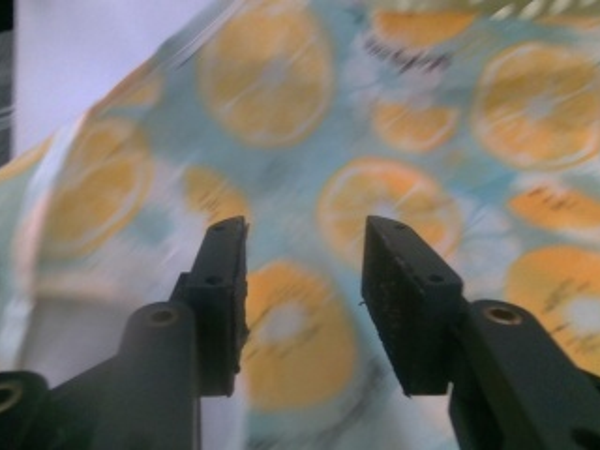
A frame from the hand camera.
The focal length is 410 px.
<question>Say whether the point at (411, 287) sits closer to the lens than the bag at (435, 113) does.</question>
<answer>Yep.</answer>
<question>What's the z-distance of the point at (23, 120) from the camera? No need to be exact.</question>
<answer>183 millimetres.</answer>
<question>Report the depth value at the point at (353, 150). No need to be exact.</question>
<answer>152 millimetres.</answer>
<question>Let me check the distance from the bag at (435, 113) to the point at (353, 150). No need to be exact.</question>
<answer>45 millimetres.</answer>
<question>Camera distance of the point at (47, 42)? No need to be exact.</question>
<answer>217 millimetres.</answer>
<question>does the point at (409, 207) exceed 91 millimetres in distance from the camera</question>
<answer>Yep.</answer>
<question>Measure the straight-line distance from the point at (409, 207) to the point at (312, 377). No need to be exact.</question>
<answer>63 millimetres.</answer>
